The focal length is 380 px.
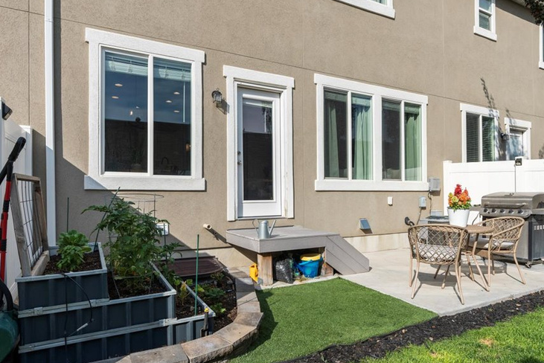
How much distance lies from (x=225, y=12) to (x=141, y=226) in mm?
4024

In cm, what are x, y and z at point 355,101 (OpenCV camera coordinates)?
(159, -151, 727)

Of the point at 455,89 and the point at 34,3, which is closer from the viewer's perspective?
the point at 34,3

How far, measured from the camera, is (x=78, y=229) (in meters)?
4.84

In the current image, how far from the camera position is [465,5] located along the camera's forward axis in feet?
29.4

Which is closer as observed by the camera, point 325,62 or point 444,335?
point 444,335

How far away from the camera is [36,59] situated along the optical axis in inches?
185

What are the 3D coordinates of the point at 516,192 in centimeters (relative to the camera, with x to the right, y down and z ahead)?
(460, 21, 708)

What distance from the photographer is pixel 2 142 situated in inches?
125

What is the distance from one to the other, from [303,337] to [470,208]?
5108mm

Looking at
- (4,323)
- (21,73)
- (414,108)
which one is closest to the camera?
(4,323)

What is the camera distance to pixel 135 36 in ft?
17.3

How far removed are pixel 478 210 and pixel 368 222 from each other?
6.56 ft

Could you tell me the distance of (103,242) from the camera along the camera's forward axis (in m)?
5.07

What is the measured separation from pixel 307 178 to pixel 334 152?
832 millimetres

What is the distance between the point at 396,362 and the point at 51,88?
4.77m

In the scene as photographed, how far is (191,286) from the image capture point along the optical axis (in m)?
4.13

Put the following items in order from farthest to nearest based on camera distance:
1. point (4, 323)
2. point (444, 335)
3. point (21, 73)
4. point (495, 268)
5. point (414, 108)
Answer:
point (414, 108), point (495, 268), point (21, 73), point (444, 335), point (4, 323)

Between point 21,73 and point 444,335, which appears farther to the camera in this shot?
point 21,73

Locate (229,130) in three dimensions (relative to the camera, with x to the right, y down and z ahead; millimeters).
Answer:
(-640, -770, 5850)

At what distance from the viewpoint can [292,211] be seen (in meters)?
6.36

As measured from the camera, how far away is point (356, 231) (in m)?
7.07

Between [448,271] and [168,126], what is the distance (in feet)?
14.6
